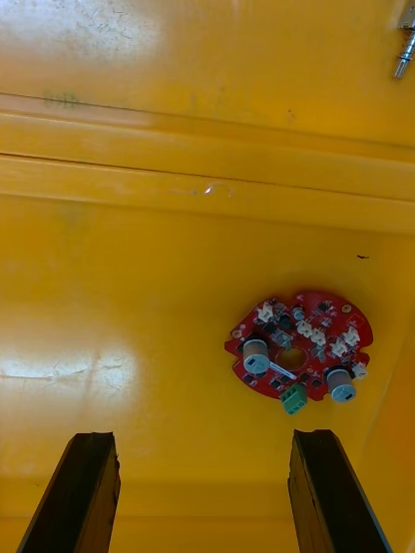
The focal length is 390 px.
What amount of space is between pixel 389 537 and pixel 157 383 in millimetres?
197

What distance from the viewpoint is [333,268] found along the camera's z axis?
0.24 metres

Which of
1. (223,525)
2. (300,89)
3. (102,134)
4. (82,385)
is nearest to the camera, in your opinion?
(102,134)

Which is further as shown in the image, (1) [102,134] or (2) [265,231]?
(2) [265,231]

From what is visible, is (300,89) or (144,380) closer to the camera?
(300,89)

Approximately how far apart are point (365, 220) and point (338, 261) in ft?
0.26

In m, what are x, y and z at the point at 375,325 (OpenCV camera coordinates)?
(0.113, 0.033, 0.265)

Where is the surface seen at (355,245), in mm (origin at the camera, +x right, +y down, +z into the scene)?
(91, -19, 239)

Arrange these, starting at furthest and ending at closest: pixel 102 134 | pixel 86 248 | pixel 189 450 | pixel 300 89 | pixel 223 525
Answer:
pixel 223 525 → pixel 189 450 → pixel 86 248 → pixel 300 89 → pixel 102 134

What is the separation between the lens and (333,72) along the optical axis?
0.654 ft

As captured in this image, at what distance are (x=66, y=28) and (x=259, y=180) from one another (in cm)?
12.4

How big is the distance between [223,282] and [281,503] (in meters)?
0.21

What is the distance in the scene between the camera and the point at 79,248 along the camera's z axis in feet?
0.75

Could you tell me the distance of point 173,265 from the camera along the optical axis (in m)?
0.24

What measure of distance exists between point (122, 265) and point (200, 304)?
2.14 inches

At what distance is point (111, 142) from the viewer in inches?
5.71

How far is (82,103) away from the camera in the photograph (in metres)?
0.20

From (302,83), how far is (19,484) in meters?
0.34

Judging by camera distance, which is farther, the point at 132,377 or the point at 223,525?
the point at 223,525

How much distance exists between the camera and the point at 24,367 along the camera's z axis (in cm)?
25.9

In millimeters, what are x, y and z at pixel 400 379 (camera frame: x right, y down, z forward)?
(134, 72, 274)

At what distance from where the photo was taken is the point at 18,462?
0.958 feet

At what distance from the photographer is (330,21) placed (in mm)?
189
